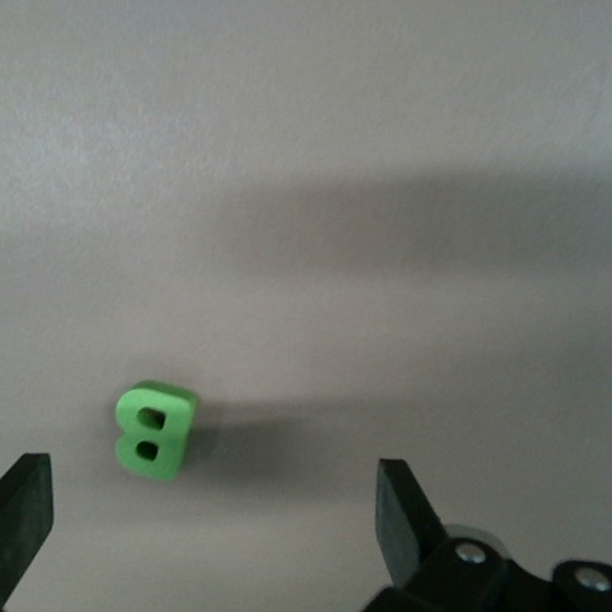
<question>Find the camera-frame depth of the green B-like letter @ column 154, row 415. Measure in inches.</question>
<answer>7.7 inches from the camera.</answer>
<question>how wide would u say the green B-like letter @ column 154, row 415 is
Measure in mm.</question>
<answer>I'd estimate 25 millimetres.</answer>
